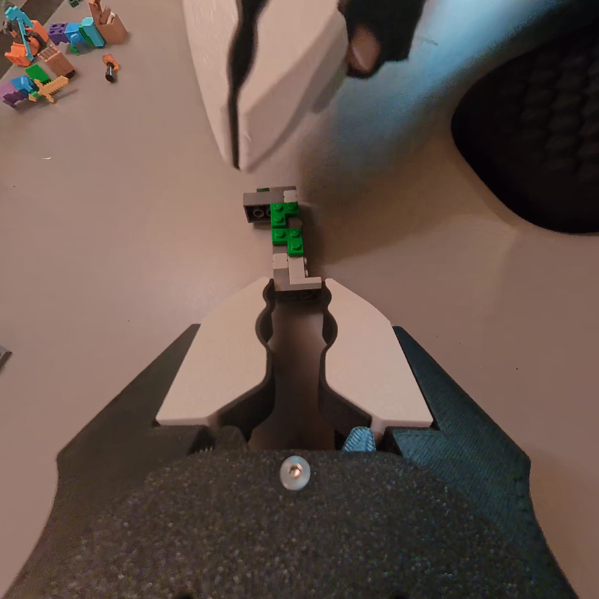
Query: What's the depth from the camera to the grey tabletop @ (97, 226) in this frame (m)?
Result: roughly 0.179 metres
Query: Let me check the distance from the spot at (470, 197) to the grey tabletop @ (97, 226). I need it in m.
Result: roughly 0.252 metres
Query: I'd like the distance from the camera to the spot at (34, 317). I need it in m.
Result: roughly 0.163 metres
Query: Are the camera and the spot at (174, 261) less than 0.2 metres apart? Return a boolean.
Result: true
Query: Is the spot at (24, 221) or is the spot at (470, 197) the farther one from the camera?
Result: the spot at (24, 221)
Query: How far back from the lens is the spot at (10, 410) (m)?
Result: roughly 0.147 metres
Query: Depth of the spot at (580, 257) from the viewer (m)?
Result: roughly 0.140 metres
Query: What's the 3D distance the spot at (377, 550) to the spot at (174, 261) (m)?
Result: roughly 0.170 metres
